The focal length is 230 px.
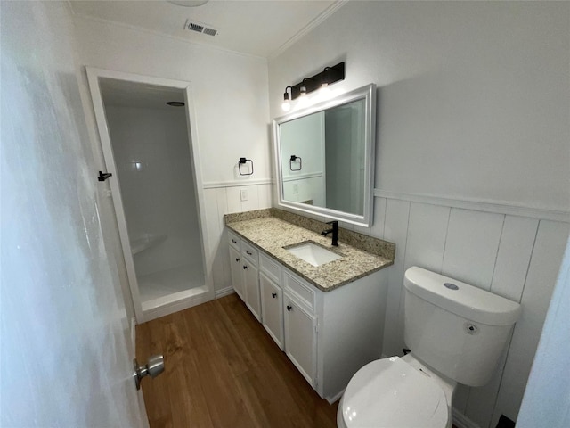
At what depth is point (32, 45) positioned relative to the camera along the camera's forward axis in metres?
0.30

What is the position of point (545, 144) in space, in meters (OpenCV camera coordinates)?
(0.94, -0.25, 0.84)

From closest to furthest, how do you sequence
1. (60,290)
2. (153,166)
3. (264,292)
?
(60,290), (264,292), (153,166)

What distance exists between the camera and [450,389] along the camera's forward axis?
105 centimetres

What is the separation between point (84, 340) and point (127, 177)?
3.13 metres

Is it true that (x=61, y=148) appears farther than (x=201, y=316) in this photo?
No

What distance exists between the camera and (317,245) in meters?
1.78

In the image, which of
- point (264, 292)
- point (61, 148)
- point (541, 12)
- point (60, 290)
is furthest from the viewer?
point (264, 292)

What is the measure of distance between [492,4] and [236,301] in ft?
8.52

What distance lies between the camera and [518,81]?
2.86 feet

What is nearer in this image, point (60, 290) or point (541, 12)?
point (60, 290)

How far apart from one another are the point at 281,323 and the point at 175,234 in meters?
2.30

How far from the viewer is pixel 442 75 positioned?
3.53 ft

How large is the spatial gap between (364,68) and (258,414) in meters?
2.11

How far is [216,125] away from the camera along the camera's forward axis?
83.8 inches

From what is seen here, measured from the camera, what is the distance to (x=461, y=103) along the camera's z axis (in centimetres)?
103

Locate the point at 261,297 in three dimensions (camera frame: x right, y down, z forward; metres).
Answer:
(-0.19, 0.66, 1.85)

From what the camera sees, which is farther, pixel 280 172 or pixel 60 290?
pixel 280 172

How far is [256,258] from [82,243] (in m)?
1.46

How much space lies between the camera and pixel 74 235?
0.36m

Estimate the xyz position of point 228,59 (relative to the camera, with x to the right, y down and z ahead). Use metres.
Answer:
(-0.51, -1.38, 2.09)

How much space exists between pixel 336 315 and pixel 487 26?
4.67ft

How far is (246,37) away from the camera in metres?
1.86
